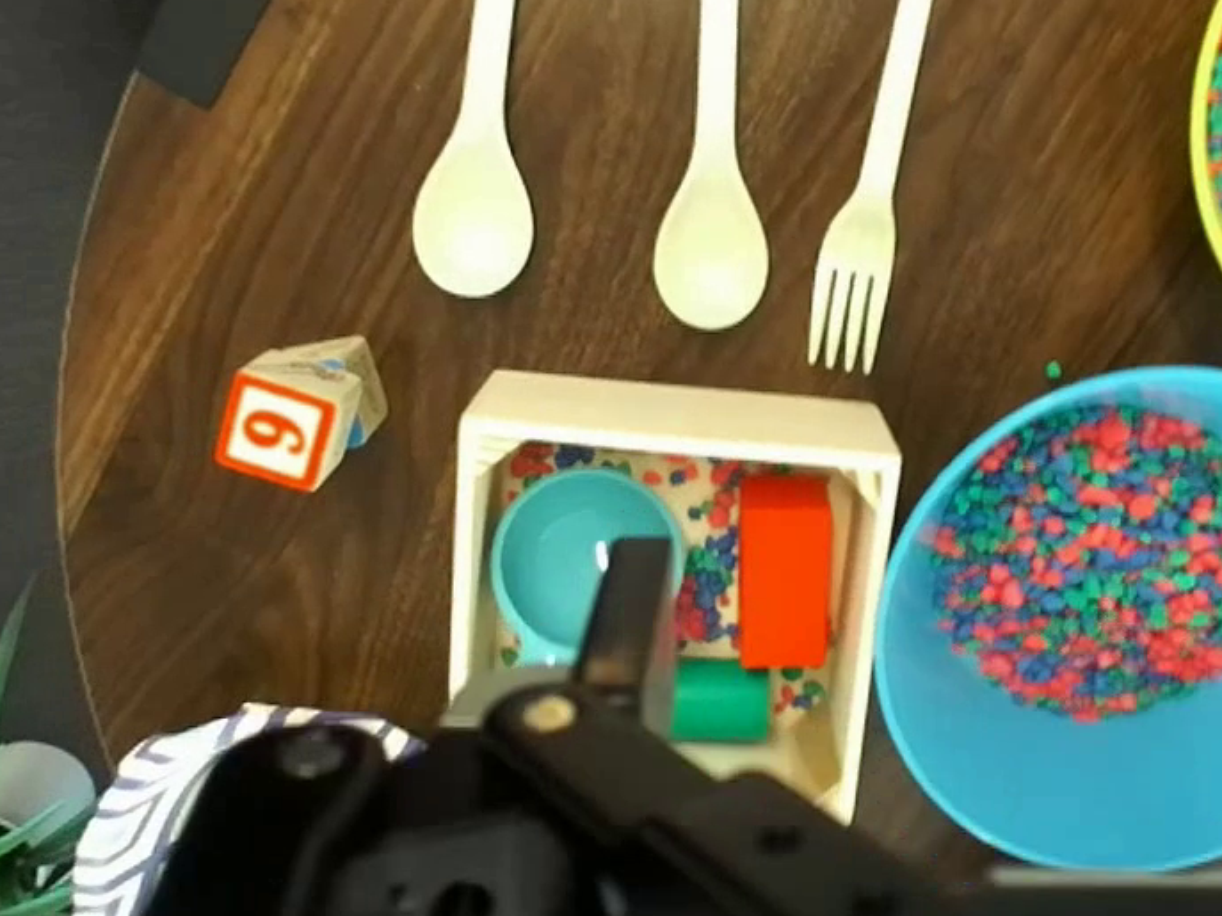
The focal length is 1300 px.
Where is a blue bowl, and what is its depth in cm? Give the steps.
Pixel: (589, 506)
Endpoints: (500, 607), (659, 500)
Size in pixels = √((659 − 500)² + (607 − 500)²) = 192 px
True size ≈ 6.2 cm
Depth = focal length × true size ÷ size in pixels = 1300 × 6.2 ÷ 192 = 42.0 cm
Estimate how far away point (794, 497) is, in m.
0.436
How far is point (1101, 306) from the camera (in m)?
0.450
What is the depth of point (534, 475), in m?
0.452
